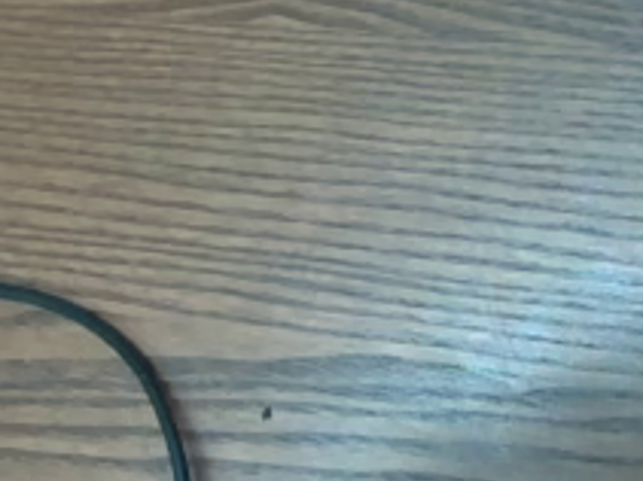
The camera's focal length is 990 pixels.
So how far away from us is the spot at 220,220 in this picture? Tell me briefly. Looks like 255 mm.
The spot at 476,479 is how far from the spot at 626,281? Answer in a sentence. My estimate is 57 mm.
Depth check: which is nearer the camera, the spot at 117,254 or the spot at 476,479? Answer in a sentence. That would be the spot at 476,479.
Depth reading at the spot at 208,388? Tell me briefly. Somewhere near 248 mm.
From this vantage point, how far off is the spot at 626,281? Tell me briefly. 225 mm.
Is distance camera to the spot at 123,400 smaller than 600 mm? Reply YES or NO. YES
